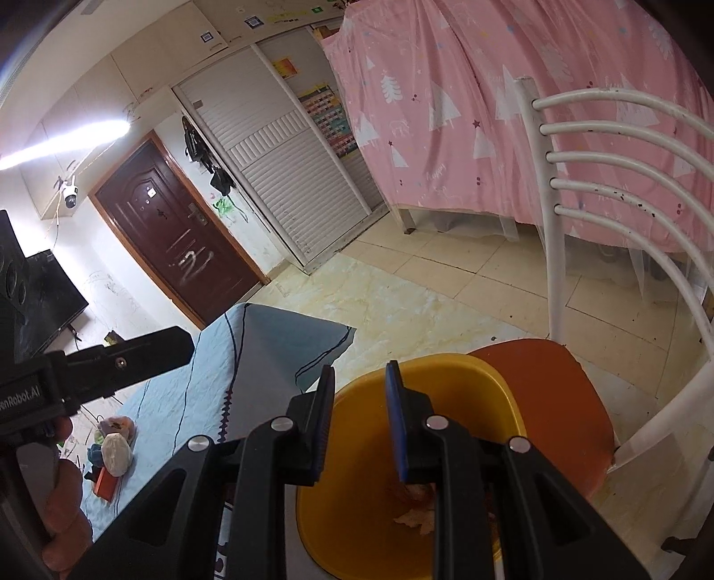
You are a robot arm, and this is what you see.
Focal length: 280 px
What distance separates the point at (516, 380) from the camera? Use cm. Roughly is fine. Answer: 39 centimeters or so.
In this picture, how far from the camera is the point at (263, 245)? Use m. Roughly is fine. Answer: Depth: 2.56 meters.
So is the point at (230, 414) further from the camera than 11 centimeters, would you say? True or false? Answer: True
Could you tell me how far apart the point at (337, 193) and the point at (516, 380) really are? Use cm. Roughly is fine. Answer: Around 208 centimeters.
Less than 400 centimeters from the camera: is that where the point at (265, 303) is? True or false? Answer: True
